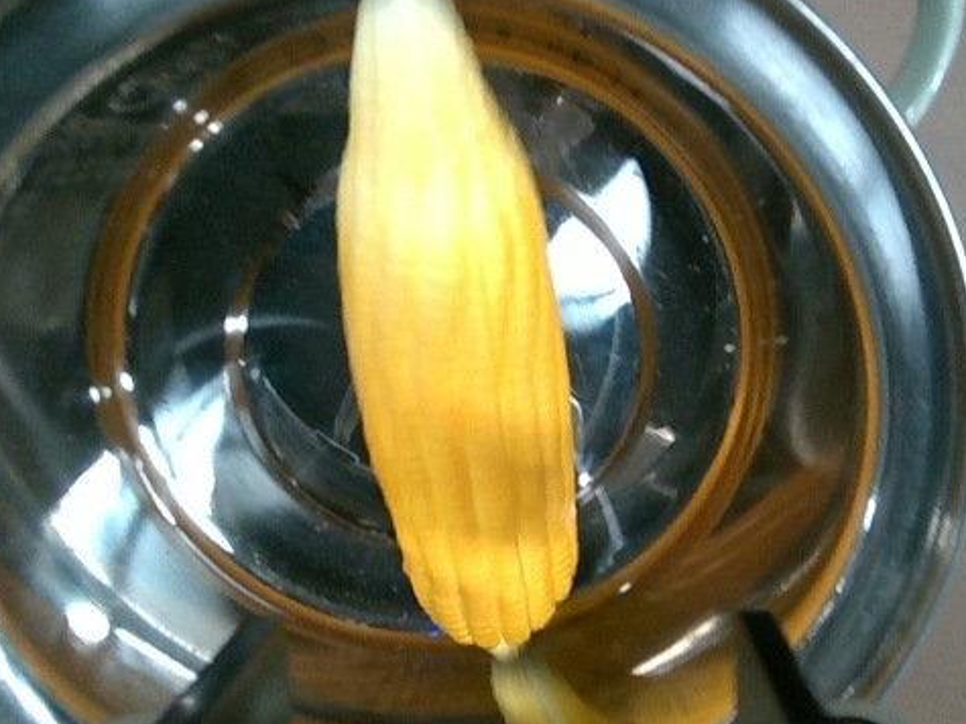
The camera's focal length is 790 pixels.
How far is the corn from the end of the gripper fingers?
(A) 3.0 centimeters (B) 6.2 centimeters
B
